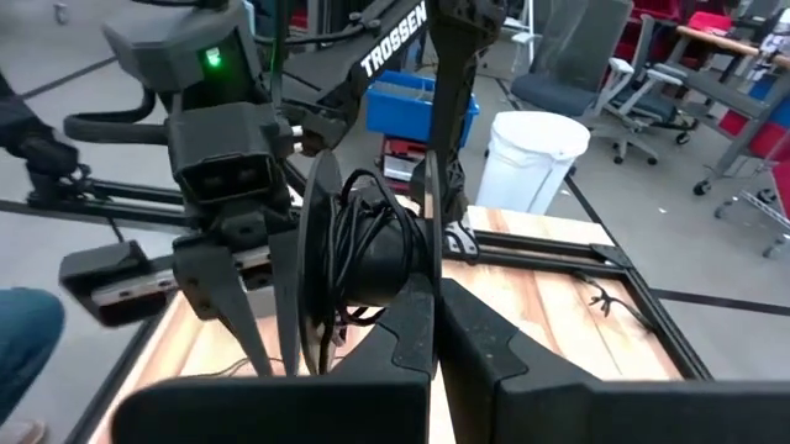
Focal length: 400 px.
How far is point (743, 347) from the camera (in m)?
1.793
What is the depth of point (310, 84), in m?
0.323
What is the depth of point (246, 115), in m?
0.205
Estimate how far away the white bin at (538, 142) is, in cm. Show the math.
Actual span: about 37.0 cm
Opposite edges: (488, 153), (567, 170)
Span in pixels = sqrt((567 - 488)^2 + (170 - 153)^2) = 81 px
Depth = focal length * actual span / span in pixels = 400 * 37.0 / 81 = 182.7 cm
